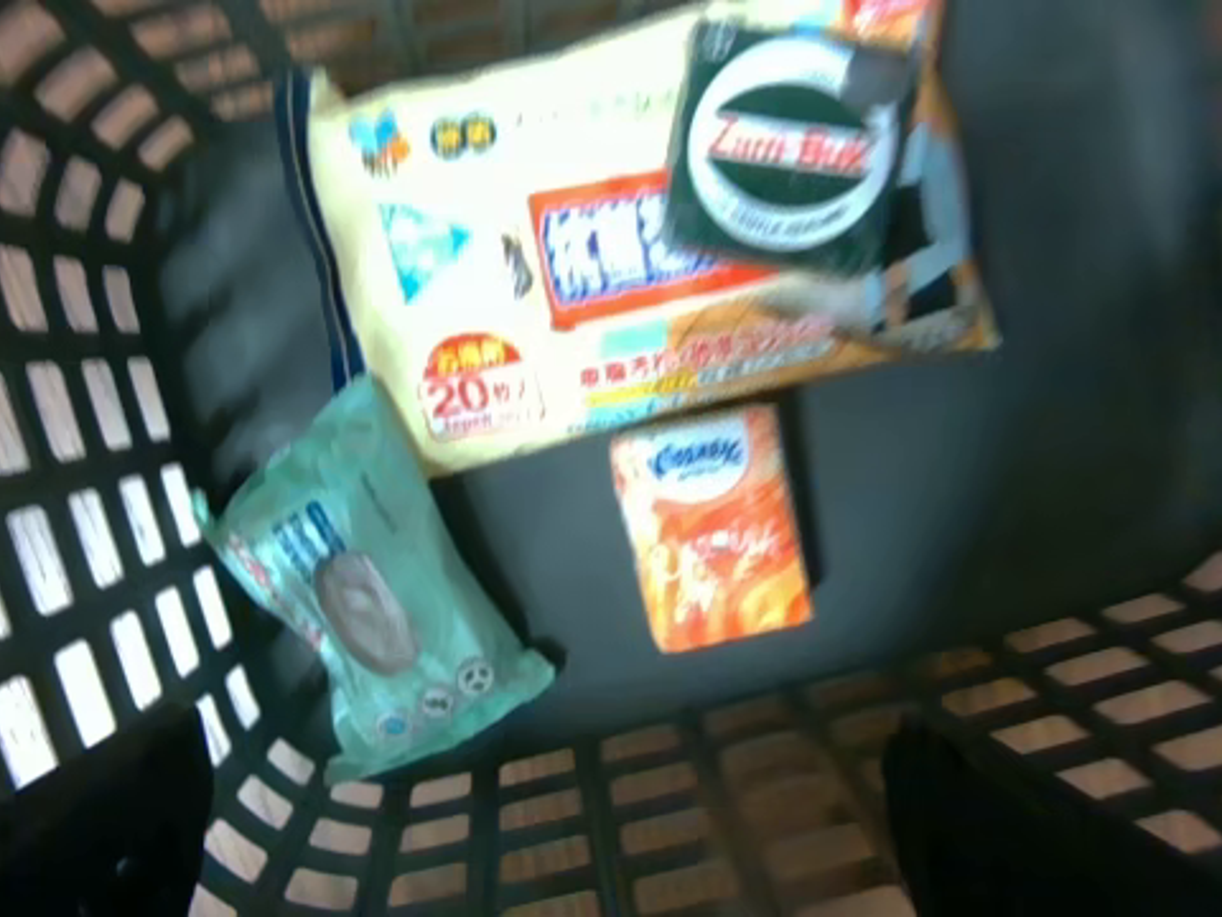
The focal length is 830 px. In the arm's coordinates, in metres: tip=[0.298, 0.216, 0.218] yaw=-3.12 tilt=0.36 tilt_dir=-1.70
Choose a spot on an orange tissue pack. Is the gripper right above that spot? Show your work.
Orange tissue pack: pixel (701, 480)
Going straight down, the gripper lands at: (504, 502)
Offset right in the image ≈ 0.064 m
Offset up in the image ≈ 0.011 m
Image right, in the arm's axes = (cos(yaw), sin(yaw)) = (cos(-3.12), sin(-3.12)) = (-1.000, -0.022)
Image up, in the arm's axes = (-sin(yaw), cos(yaw)) = (0.022, -1.000)
Move = offset right * image right + offset up * image up = 0.064 * (-1.000, -0.022) + 0.011 * (0.022, -1.000) = (-0.064, -0.012) m
New position = tip + move = (0.298, 0.216) + (-0.064, -0.012) = (0.234, 0.204) m
Length of the move = sqrt((-0.064)^2 + (-0.012)^2) = 0.065 m
Lined up (within 0.02 m)? 0.065 >= 0.02, so no
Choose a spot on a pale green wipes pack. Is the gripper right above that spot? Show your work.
Pale green wipes pack: pixel (327, 536)
Going straight down, the gripper lands at: (504, 502)
Offset right in the image ≈ -0.056 m
Offset up in the image ≈ -0.007 m
Image right, in the arm's axes = (cos(yaw), sin(yaw)) = (cos(-3.12), sin(-3.12)) = (-1.000, -0.022)
Image up, in the arm's axes = (-sin(yaw), cos(yaw)) = (0.022, -1.000)
Move = offset right * image right + offset up * image up = -0.056 * (-1.000, -0.022) + (-0.007) * (0.022, -1.000) = (0.056, 0.008) m
New position = tip + move = (0.298, 0.216) + (0.056, 0.008) = (0.354, 0.224) m
Length of the move = sqrt(0.056^2 + 0.008^2) = 0.057 m
Lined up (within 0.02 m)? 0.057 >= 0.02, so no
